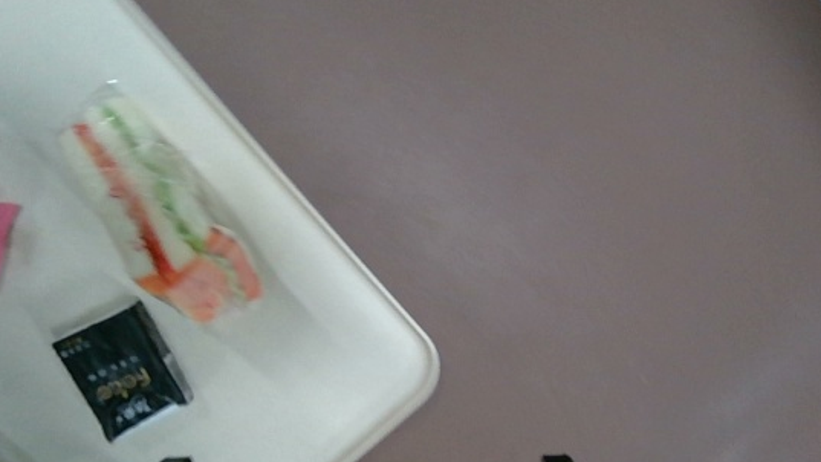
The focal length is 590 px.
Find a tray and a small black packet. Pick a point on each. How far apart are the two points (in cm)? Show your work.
Tray: pixel (25, 28), depth ~ 34.4 cm
Small black packet: pixel (120, 361), depth ~ 35.5 cm
Gap in the image plane ~ 20.5 cm
Depth gap = 35.5 - 34.4 = 1.1 cm
Total distance = sqrt(gap in the image plane**2 + depth gap**2) = sqrt(20.5**2 + 1.1**2) = 20.5 cm
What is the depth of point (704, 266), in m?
0.44
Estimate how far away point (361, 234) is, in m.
0.40
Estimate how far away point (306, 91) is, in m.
0.38
